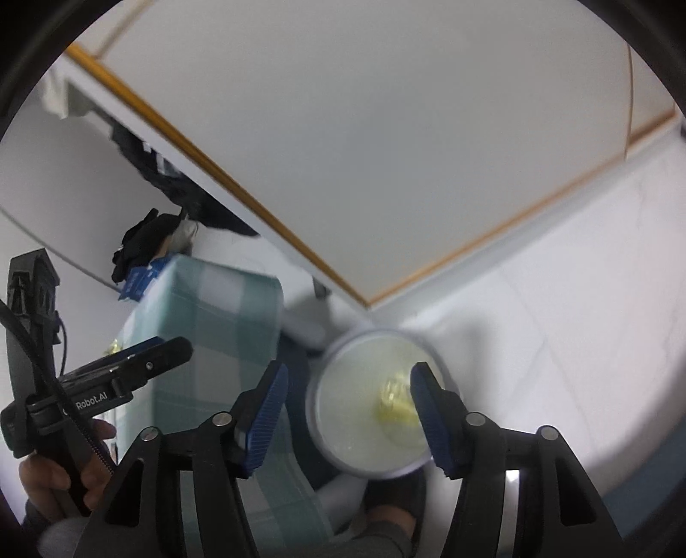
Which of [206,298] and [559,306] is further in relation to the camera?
[559,306]

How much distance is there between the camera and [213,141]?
0.19m

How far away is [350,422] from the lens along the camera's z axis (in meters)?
0.41

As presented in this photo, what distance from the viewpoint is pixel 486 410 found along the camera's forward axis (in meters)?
0.41

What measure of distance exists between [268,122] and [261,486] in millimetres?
405

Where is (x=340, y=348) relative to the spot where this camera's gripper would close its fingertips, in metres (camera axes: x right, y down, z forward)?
(-0.014, 0.035, 0.241)

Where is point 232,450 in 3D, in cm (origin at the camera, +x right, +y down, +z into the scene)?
(-3.5, 4.6, 6.4)

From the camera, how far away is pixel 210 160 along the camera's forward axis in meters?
0.21

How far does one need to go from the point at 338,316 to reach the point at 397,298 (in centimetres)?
22.5

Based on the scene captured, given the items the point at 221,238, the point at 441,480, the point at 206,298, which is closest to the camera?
the point at 206,298

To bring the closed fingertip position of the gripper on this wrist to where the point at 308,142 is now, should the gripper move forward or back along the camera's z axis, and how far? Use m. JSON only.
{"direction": "forward", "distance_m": 0.093}

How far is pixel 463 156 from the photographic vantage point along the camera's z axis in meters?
0.27

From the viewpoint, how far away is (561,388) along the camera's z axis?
13.52 inches

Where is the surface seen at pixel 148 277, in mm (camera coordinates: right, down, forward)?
(-1097, -109, 1135)

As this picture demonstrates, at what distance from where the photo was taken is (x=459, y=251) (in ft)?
1.42

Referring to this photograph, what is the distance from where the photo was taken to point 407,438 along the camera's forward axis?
39.7 centimetres

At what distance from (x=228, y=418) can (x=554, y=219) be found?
627 mm

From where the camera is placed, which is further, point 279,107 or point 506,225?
point 506,225

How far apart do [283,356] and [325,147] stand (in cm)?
37.2

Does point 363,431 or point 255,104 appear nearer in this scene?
point 255,104

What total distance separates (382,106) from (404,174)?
0.298 ft

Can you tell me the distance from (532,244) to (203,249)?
1543 millimetres

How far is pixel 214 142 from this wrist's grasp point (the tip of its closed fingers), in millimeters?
228

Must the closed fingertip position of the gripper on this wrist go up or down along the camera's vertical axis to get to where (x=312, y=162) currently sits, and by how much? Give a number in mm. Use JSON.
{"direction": "up", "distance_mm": 174}

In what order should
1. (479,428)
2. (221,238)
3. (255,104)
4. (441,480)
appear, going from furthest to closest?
(221,238), (441,480), (255,104), (479,428)

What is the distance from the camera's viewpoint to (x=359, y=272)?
15.89 inches

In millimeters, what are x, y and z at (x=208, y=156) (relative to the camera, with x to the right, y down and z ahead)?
(-134, -134, 198)
